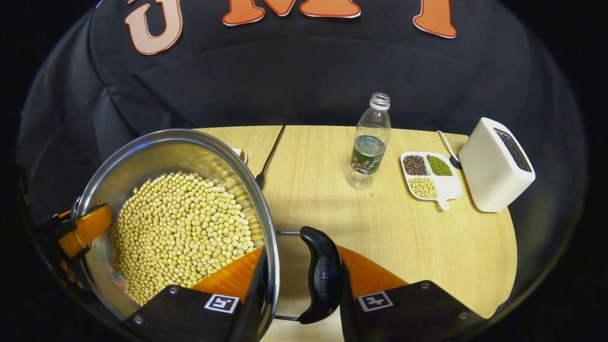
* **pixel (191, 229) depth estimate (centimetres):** 17.8
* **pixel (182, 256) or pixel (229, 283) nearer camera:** pixel (229, 283)
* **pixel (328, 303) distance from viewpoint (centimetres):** 9.4
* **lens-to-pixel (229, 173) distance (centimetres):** 17.5
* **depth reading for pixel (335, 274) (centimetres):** 10.5
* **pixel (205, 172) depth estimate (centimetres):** 20.3
